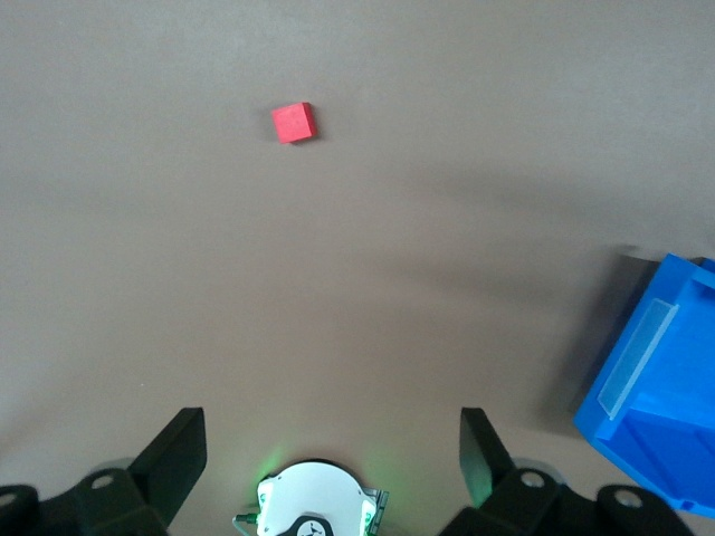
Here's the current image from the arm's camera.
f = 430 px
**Question:** depth from camera for pixel column 508, row 139
A rough figure will do. Tell me briefly.
**Answer:** About 47 cm.

**Question:** What's the camera depth reading for pixel column 318, row 34? A rough figure will do. Answer in a sentence.
**Answer:** That's 45 cm.

**Question:** Pixel column 603, row 430 nearer to the lens than pixel column 140, row 367?
**Answer:** yes

**Question:** Depth estimate for pixel column 594, row 316, please. A rough figure will do. Tell me briefly.
**Answer:** Around 53 cm.

